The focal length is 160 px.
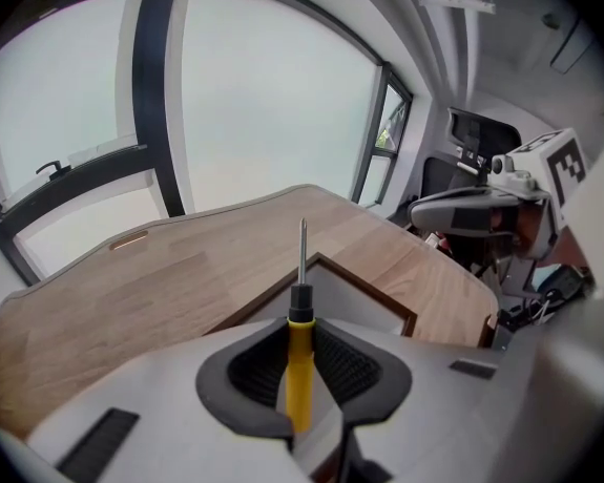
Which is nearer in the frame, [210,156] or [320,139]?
[210,156]

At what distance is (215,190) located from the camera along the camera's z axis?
773 millimetres

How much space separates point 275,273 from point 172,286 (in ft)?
0.596

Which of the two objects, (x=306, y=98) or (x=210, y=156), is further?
(x=306, y=98)

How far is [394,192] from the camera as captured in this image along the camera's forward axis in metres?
2.067

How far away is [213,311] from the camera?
20.1 centimetres

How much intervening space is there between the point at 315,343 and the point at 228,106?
925mm

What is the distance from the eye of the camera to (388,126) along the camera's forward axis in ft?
5.161

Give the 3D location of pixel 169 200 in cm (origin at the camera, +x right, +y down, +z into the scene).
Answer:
(-56.9, -18.0, 55.1)

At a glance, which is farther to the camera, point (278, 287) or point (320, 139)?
point (320, 139)

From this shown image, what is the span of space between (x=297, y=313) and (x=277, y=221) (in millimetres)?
328

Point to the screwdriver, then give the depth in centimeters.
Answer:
[297,340], 9.9 centimeters

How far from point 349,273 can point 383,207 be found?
2485 mm

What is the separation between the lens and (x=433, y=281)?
287 mm

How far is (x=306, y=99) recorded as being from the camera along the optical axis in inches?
31.00

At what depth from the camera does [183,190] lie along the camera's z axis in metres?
0.631

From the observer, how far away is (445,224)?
0.375ft

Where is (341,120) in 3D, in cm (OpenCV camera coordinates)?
(32.1, -96.5, 106.2)
